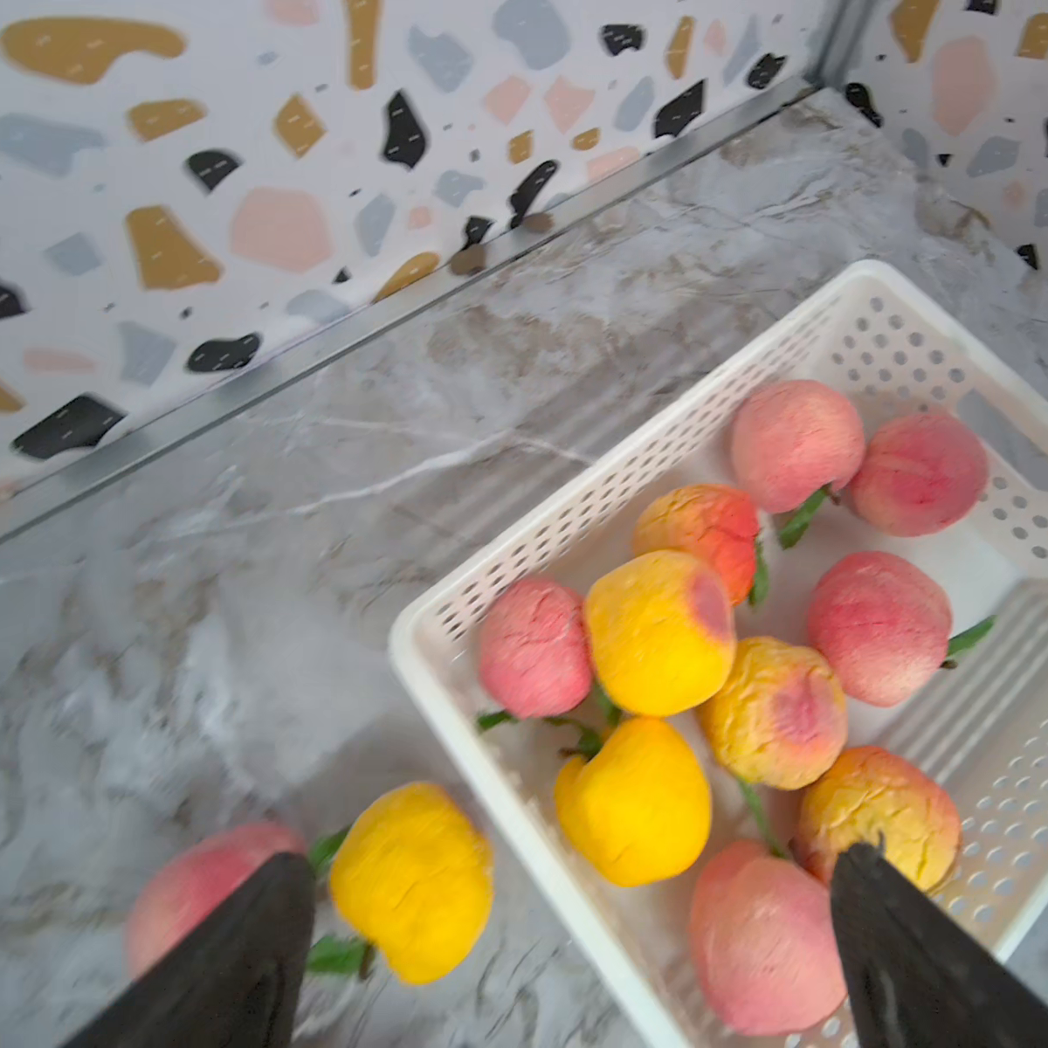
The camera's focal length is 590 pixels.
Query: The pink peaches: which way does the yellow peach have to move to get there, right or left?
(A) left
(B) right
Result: (A)
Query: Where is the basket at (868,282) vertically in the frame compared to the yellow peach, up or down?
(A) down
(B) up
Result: (B)
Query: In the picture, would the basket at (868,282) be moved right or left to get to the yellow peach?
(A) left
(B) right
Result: (A)
